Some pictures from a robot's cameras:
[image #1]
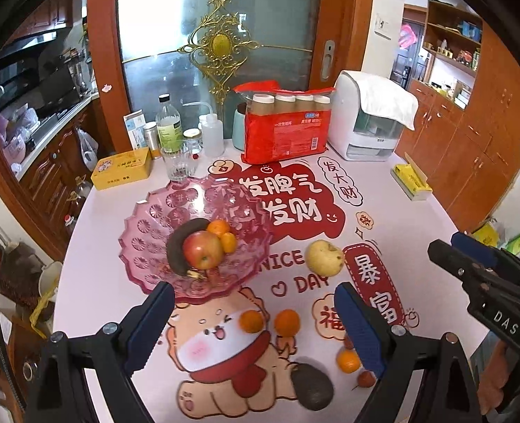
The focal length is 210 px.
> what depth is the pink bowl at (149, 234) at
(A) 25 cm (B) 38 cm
B
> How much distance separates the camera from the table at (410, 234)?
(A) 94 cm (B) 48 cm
B
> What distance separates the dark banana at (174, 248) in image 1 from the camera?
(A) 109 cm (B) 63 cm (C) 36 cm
C
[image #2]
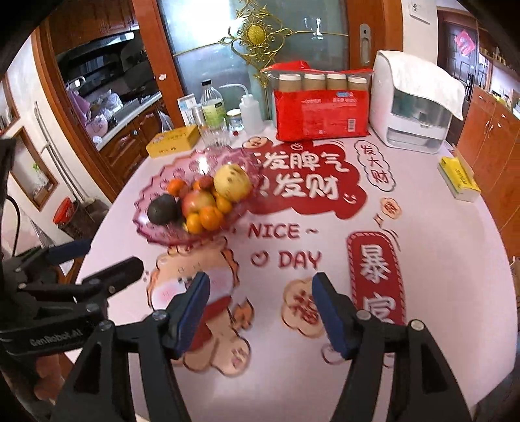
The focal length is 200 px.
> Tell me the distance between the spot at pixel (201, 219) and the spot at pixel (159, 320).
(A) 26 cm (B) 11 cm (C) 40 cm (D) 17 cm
A
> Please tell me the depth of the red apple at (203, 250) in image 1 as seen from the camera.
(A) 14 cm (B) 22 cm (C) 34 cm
C
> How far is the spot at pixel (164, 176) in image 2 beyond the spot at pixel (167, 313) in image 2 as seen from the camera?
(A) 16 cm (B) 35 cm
B
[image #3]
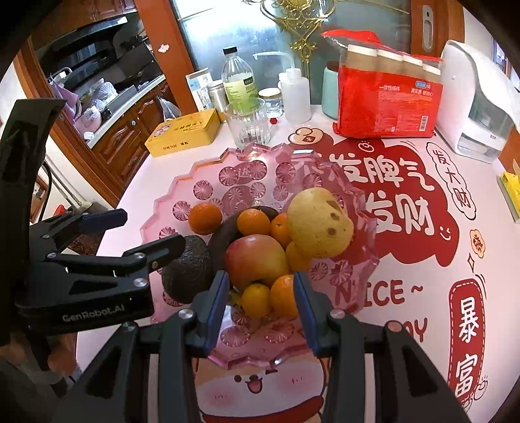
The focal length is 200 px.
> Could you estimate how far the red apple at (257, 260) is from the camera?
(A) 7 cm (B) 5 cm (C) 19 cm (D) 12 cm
C
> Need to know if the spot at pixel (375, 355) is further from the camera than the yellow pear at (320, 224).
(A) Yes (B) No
B
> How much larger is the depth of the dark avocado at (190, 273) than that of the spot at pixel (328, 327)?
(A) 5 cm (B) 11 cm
B
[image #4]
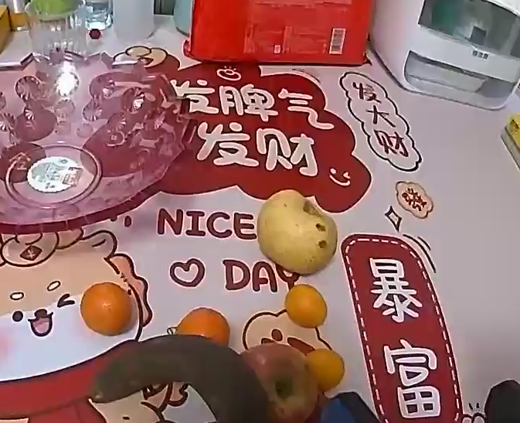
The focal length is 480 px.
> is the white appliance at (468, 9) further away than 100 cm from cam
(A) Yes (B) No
B
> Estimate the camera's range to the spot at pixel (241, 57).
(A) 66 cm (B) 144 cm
A
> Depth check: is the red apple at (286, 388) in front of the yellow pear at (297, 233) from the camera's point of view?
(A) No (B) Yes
B
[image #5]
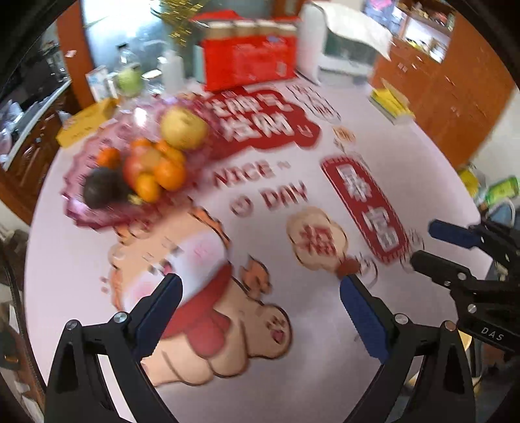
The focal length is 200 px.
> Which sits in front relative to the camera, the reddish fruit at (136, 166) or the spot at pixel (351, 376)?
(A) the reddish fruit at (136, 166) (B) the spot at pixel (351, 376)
B
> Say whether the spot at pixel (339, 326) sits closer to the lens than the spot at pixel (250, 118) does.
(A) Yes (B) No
A
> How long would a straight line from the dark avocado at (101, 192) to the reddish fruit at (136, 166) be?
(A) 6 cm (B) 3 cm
A
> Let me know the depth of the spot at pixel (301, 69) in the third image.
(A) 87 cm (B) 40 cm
B
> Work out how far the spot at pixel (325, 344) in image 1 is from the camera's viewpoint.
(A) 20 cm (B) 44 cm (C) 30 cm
C
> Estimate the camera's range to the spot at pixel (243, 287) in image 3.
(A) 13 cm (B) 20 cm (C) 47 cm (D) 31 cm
B
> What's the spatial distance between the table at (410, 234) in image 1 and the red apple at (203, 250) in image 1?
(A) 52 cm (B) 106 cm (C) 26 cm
A
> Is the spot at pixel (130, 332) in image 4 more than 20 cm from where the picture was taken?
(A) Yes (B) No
A
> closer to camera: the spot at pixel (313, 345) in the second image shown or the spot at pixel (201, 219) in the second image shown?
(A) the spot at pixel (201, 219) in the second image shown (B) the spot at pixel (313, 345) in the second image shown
B
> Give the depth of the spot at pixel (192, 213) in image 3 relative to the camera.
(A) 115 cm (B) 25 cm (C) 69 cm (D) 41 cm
B
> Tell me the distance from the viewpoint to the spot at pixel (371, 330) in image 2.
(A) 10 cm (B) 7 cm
B
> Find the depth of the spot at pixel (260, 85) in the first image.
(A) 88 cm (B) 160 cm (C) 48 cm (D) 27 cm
C
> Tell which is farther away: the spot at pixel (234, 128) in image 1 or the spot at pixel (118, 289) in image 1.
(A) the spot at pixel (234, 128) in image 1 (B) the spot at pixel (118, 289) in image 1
A
